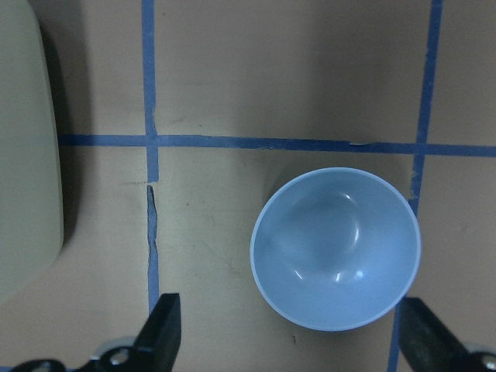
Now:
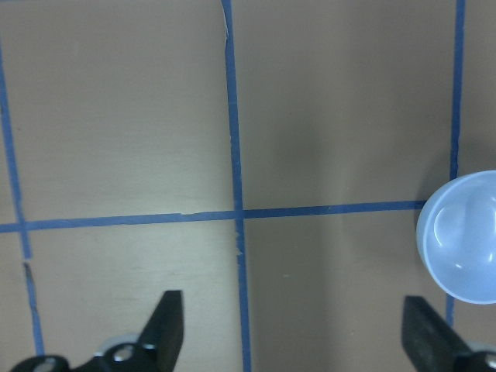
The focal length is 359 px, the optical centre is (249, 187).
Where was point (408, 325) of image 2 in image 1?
on the gripper
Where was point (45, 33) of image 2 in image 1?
out of view
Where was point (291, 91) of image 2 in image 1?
out of view
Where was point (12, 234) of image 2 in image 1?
[136, 150]
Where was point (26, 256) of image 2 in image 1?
[153, 178]
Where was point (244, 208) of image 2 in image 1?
[428, 141]
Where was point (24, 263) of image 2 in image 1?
[149, 187]
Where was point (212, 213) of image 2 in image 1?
[388, 144]
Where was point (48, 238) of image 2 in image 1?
[182, 158]
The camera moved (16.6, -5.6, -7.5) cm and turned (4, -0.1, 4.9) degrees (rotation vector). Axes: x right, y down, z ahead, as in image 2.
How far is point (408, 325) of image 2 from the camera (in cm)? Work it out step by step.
Same point in image 1: it moves with the camera, so can't triangulate
Depth by eye: about 13.9 cm
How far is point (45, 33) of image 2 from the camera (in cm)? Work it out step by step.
Same point in image 1: out of view, so can't triangulate
Depth by eye: about 37.4 cm
